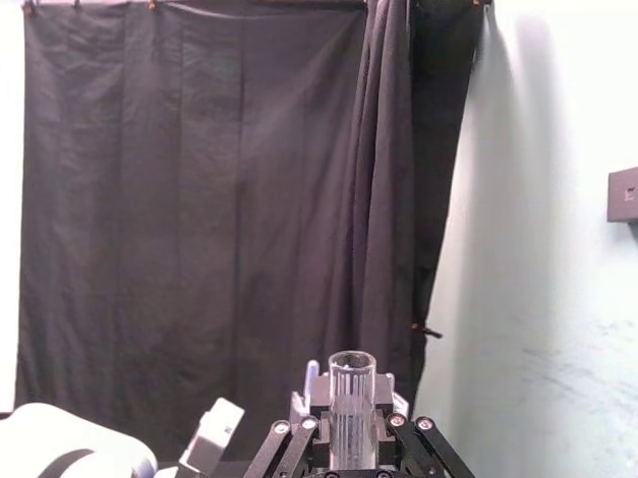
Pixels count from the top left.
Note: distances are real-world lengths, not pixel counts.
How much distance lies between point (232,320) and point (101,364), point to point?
About 0.45 meters.
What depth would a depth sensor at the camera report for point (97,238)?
About 1.30 meters.
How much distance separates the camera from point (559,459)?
About 0.79 meters.
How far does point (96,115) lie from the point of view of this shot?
About 1.33 meters.
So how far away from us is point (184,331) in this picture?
About 1.25 meters.
